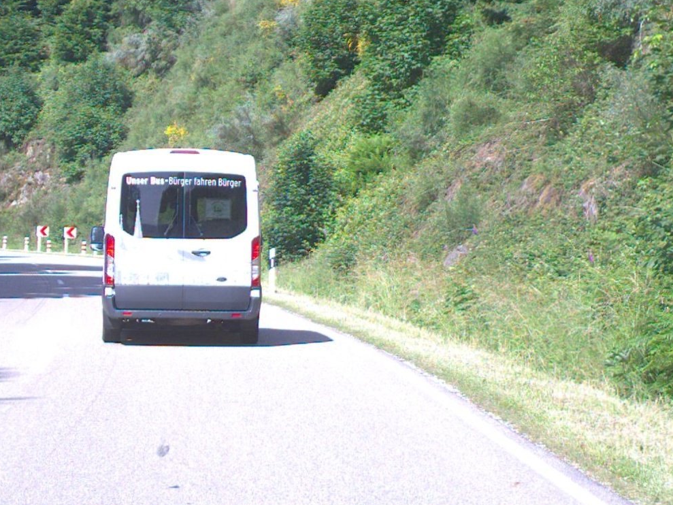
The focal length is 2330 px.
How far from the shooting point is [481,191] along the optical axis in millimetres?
50807

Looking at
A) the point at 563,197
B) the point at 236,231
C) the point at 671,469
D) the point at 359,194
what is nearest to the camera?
the point at 671,469

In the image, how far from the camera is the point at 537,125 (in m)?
56.7

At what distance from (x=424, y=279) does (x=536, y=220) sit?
636 centimetres

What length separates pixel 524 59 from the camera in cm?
6518

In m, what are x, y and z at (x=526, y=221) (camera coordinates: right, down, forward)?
(4.01, -0.66, 49.44)

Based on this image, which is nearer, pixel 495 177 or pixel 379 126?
pixel 495 177

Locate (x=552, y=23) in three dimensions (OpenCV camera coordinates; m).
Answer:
(5.99, -6.34, 65.07)

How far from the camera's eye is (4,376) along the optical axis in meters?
22.7

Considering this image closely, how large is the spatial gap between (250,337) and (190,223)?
2.72m

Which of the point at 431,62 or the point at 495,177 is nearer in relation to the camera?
the point at 495,177

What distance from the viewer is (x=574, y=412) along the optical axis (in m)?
18.8

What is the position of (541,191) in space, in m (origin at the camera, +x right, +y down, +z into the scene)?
(4.44, -1.31, 50.66)

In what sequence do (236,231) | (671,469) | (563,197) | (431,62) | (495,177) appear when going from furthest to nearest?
(431,62) → (495,177) → (563,197) → (236,231) → (671,469)

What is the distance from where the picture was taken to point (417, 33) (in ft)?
242

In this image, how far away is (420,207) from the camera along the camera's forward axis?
196 ft

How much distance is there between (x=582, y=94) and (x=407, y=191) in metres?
10.2

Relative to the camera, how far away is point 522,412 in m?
19.3

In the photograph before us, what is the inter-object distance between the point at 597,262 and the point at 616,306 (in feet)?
19.7

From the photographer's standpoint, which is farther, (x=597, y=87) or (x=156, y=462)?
(x=597, y=87)

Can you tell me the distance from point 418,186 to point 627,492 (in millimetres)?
47272

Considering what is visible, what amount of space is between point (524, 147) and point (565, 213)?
19.2 feet

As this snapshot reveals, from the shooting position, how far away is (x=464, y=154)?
194 ft
